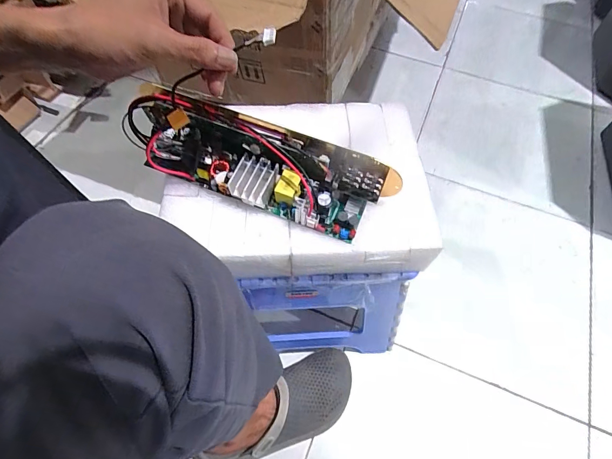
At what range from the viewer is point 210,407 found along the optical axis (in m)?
0.206

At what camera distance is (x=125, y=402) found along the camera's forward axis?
163 millimetres

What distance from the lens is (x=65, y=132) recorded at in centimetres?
84.4

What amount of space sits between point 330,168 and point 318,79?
1.160 feet

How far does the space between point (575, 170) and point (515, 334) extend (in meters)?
0.432

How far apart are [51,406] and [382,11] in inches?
37.52

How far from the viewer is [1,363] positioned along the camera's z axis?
0.145m

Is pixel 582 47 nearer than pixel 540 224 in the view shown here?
No

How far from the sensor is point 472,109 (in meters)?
0.921

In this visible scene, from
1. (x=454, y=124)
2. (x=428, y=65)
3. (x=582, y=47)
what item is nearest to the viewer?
(x=454, y=124)

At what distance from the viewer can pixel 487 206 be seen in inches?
30.91

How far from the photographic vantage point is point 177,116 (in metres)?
0.356

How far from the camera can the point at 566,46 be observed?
1.161m

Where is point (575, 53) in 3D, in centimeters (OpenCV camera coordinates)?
(86.7, -56.6, 116.9)

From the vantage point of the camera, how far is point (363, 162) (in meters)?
0.356

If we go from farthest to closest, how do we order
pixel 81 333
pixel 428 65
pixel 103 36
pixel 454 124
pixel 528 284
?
pixel 428 65 → pixel 454 124 → pixel 528 284 → pixel 103 36 → pixel 81 333

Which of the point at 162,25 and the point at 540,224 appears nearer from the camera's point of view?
the point at 162,25

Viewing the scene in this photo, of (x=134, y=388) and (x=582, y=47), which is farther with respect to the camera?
(x=582, y=47)

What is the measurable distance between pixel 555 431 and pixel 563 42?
1178 millimetres

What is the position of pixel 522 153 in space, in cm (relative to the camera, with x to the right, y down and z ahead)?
(51.1, -17.9, 85.8)

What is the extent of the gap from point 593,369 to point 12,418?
0.803 metres

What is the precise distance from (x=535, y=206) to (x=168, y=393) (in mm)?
836

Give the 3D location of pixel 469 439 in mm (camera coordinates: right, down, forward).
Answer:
(264, 338, 586)
